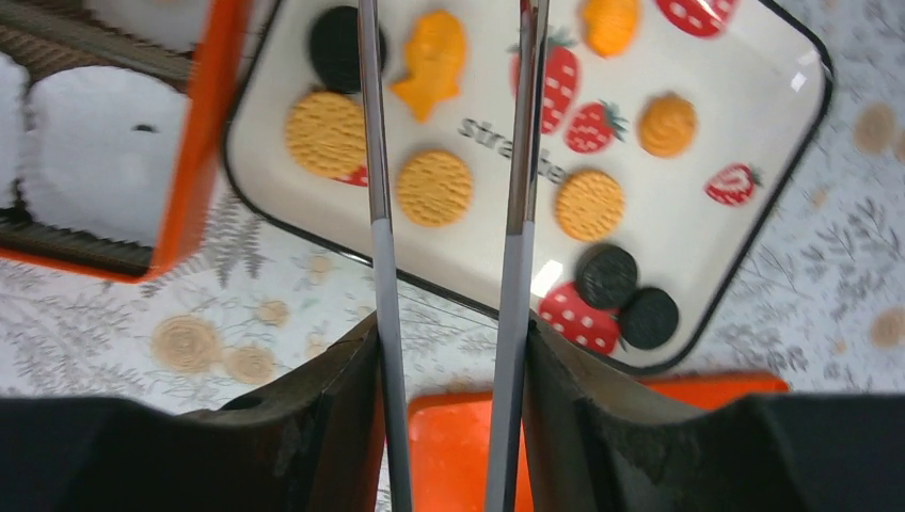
Q: To bring the round cookie at <434, 184> horizontally closer to the swirl at <667, 127>, is moving it rightward in the image the wrong way?
A: No.
Q: In image coordinates where x increases rightward, what sign, positive or negative, does the horizontal displacement from the swirl at <667, 127> to the round cookie at <434, 184> have?
A: Negative.
Q: Pulling the white strawberry tray at <749, 72> toward the side edge of the photo it's farthest from: left or right?
A: Left.
